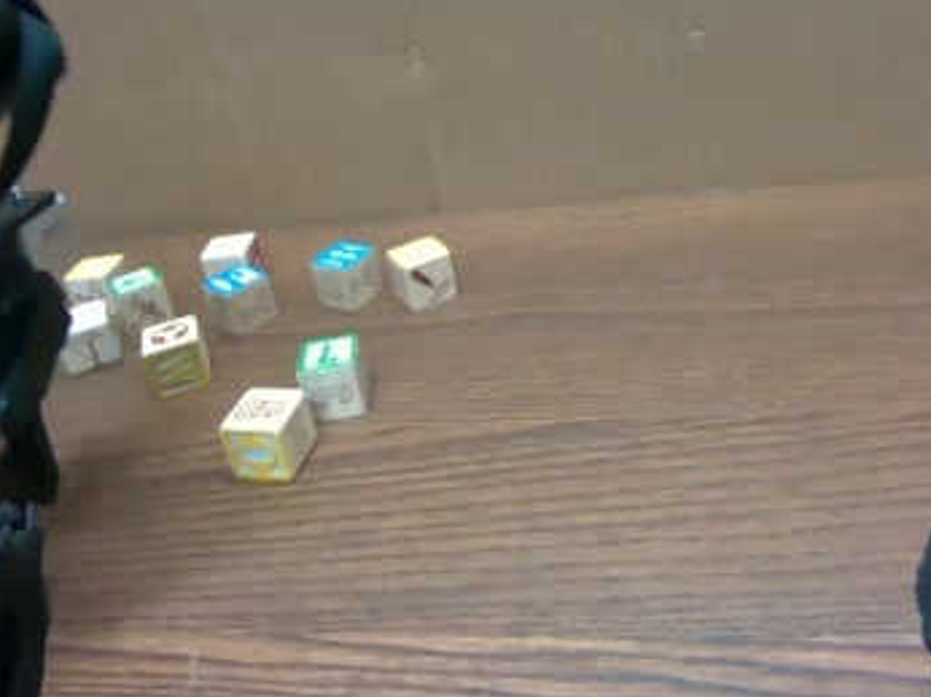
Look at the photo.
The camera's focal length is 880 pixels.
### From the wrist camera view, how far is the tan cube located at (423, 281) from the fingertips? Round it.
Approx. 0.43 m.

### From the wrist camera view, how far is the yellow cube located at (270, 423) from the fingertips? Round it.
Approx. 0.32 m.

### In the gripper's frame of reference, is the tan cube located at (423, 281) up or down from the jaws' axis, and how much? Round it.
Down by 0.17 m.

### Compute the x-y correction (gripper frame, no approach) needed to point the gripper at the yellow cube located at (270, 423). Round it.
Left by 0.11 m, then down by 0.17 m.

